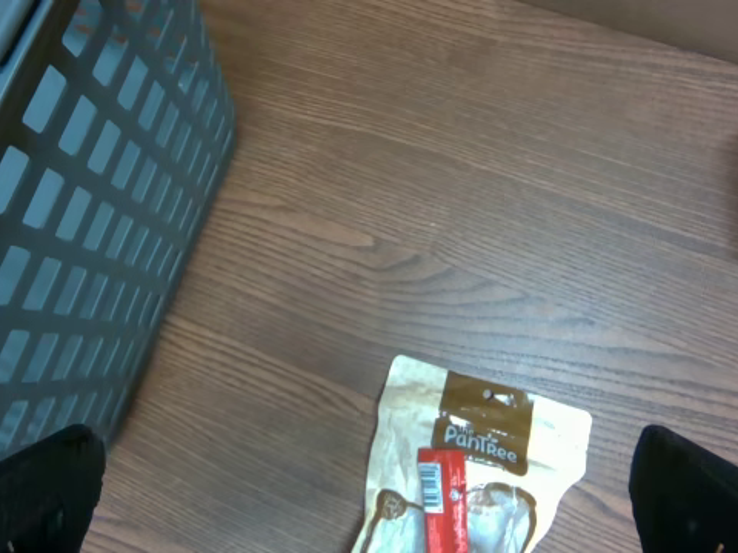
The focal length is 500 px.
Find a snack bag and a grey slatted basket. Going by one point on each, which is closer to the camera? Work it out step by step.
Snack bag: at (477, 452), depth ≈ 35.6 cm
Grey slatted basket: at (34, 246), depth ≈ 21.8 cm
Compare the depths: 21.8 < 35.6
Answer: grey slatted basket
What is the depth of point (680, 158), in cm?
41.3
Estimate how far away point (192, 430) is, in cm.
40.1
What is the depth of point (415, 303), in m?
0.41
